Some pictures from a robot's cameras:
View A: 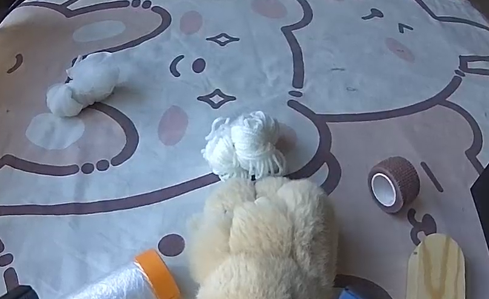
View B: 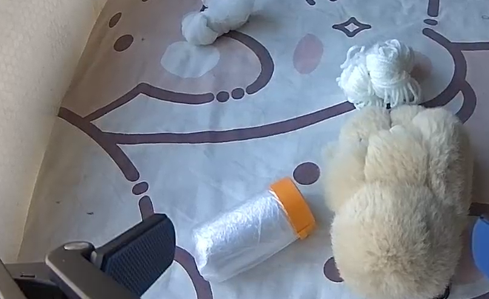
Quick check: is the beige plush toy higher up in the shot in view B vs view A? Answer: yes
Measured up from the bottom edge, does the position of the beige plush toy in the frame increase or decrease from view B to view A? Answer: decrease
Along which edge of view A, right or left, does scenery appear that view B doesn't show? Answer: right
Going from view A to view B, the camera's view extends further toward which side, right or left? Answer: left
